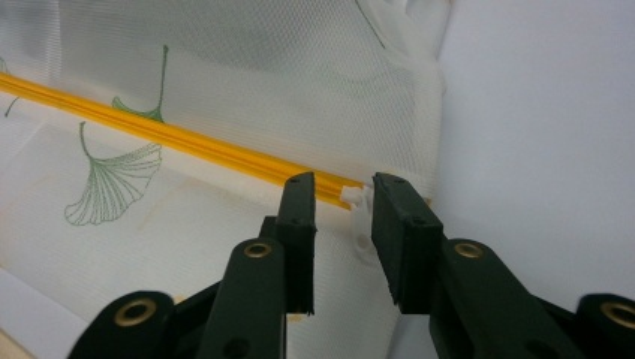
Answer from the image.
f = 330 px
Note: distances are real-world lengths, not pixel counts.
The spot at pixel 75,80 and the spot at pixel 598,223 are 30 cm apart.
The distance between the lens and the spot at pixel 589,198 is 13 cm.
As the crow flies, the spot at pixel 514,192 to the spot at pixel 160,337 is 14 cm.
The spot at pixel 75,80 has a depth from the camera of 22 cm.
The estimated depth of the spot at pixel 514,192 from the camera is 14 cm.
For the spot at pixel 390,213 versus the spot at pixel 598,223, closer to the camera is the spot at pixel 390,213.
